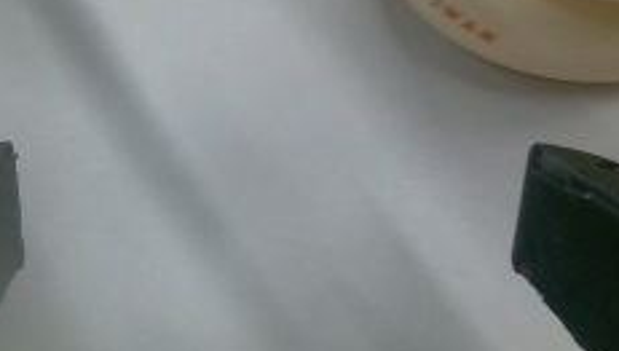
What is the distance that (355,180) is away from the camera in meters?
0.153

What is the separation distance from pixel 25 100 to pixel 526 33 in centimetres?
13.2

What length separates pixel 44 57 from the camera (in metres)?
0.162

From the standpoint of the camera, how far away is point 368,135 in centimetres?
15.7

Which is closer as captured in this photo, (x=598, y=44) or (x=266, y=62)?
(x=598, y=44)

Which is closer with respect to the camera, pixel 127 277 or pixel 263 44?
pixel 127 277

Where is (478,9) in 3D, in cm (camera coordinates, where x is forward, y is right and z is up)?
(14.0, 3.8, 3.9)

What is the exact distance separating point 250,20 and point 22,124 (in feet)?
0.238

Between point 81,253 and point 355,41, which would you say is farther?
point 355,41

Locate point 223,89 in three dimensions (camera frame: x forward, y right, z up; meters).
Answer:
(0.160, -0.024, 0.024)

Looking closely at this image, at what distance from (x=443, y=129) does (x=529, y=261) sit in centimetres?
6.7

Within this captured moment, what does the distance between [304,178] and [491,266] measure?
4.8cm

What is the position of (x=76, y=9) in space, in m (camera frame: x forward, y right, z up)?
(0.168, -0.072, 0.051)

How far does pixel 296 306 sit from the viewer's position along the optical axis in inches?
5.58

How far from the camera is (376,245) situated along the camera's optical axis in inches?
5.80

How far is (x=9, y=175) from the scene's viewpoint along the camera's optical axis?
0.283 ft

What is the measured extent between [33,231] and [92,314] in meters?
0.028

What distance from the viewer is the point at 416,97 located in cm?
16.1

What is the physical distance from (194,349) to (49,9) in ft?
0.364

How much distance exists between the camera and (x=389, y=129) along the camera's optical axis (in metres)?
0.157

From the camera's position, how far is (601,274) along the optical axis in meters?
0.082
